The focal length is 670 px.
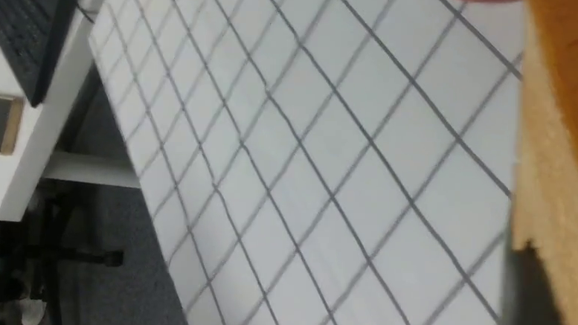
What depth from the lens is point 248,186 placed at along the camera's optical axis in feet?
1.48

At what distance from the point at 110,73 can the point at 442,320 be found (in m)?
0.50

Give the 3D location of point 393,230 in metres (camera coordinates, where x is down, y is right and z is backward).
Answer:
(0.034, 0.052, -0.333)

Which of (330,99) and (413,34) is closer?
(413,34)

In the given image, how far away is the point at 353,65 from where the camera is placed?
380 millimetres

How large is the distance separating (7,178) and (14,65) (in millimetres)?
163

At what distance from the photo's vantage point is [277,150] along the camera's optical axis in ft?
1.41

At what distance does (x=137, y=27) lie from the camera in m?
0.66

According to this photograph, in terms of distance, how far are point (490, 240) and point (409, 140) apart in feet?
0.24

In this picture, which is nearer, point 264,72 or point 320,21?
point 320,21

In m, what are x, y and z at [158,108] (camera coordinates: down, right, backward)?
(-0.047, -0.110, -0.591)

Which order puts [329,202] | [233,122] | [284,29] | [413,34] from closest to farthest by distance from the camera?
1. [413,34]
2. [329,202]
3. [284,29]
4. [233,122]

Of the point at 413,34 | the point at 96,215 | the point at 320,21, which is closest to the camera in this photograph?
the point at 413,34

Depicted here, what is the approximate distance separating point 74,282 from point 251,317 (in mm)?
2183

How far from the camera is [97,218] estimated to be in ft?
7.91

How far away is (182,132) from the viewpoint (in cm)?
54.4

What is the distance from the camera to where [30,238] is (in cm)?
250.2

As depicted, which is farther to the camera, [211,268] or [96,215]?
[96,215]

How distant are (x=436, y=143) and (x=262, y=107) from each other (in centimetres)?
16.3

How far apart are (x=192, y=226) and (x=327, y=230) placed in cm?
15.9

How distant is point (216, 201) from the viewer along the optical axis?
0.48m

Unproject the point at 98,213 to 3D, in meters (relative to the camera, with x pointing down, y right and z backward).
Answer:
(0.173, -0.641, -2.404)

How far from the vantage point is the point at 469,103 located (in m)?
0.30
